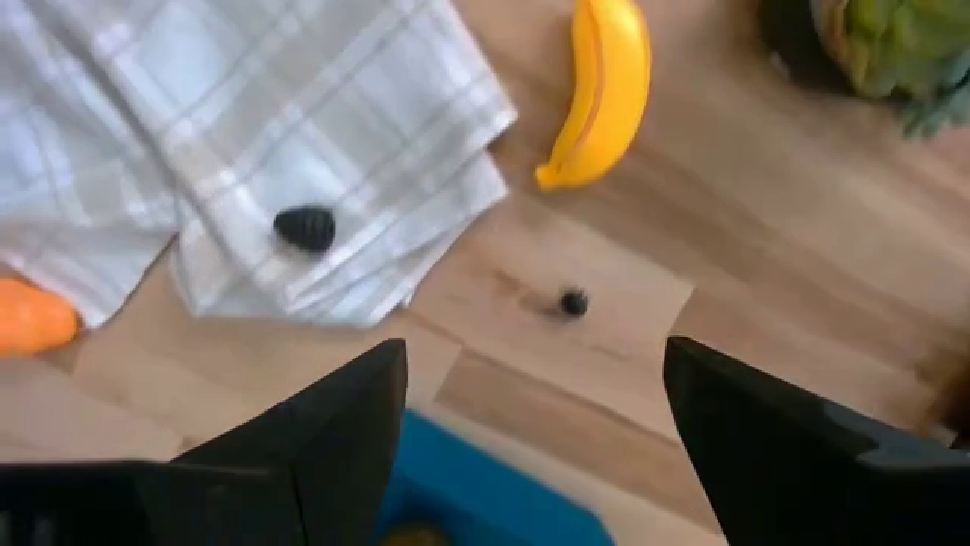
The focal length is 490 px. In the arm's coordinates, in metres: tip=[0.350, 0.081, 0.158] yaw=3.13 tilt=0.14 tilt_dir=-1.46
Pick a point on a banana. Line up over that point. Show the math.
Banana: pixel (611, 40)
Spot straight below the gripper: (519, 242)
Gap right in the image: about 0.041 m
Gap up in the image: about 0.097 m
Image right, in the arm's axes = (cos(yaw), sin(yaw)) = (cos(3.13), sin(3.13)) = (-1.000, 0.012)
Image up, in the arm's axes = (-sin(yaw), cos(yaw)) = (-0.012, -1.000)
Move = gap right * image right + gap up * image up = 0.041 * (-1.000, 0.012) + 0.097 * (-0.012, -1.000) = (-0.042, -0.097) m
New position = tip + move = (0.350, 0.081) + (-0.042, -0.097) = (0.308, -0.016) m
Distance to move = sqrt((-0.042)^2 + (-0.097)^2) = 0.106 m
Lined up already (within 0.02 m)? 0.106 >= 0.02, so no
